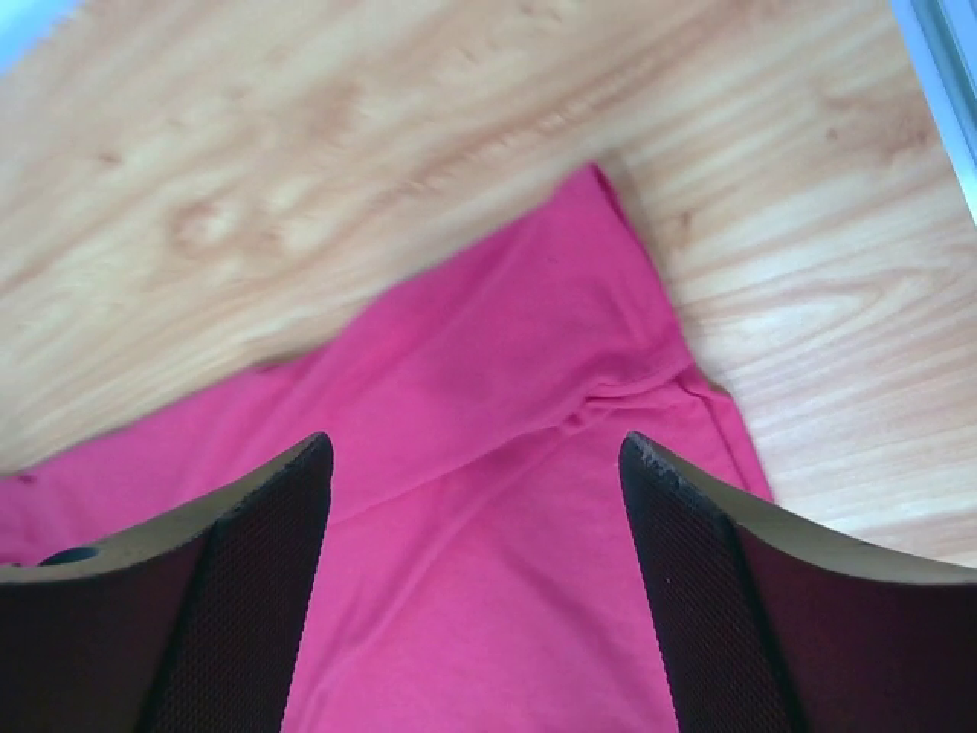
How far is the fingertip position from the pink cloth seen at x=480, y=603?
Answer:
22 cm.
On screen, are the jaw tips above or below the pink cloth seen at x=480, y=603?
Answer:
Above.
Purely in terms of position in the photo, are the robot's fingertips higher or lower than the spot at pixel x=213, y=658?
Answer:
Higher.
